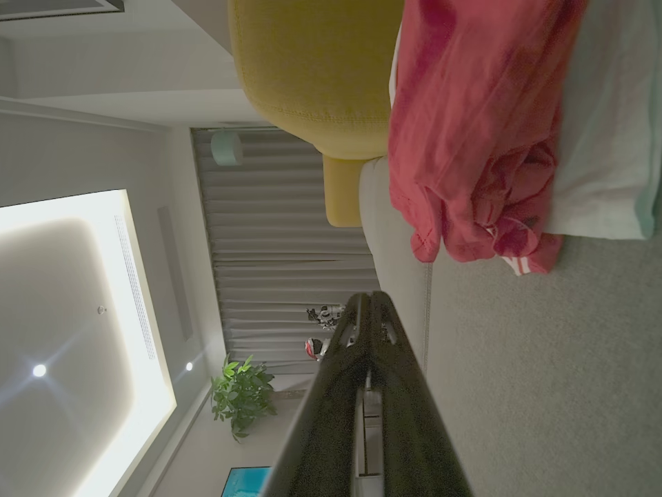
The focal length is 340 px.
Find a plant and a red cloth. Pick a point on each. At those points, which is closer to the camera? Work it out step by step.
Plant: at (242, 387), depth ≈ 359.1 cm
Red cloth: at (484, 52), depth ≈ 12.4 cm
Compare the depths: 12.4 < 359.1
Closer to the camera: red cloth
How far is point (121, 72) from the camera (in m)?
1.666
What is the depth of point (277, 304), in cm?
422.3
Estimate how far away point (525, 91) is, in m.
0.120
